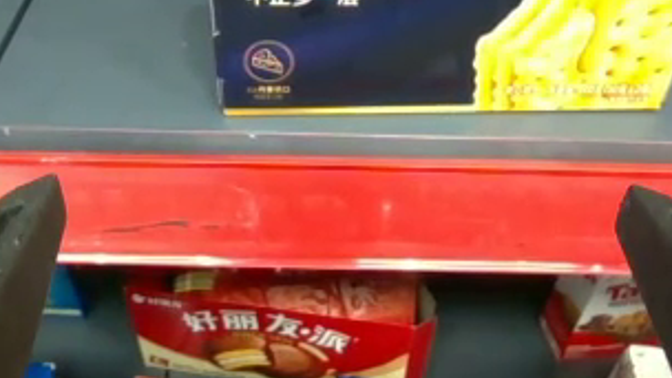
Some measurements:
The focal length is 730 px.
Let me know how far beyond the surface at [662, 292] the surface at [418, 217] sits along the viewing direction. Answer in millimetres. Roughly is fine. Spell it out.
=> one hundred fifty-six millimetres
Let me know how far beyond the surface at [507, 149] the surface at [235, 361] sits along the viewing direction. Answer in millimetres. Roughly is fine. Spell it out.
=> three hundred seventy-four millimetres
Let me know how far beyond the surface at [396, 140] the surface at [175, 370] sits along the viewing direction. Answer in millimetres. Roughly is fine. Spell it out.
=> three hundred ninety-six millimetres
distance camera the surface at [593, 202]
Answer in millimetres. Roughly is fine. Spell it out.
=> two hundred sixty-five millimetres
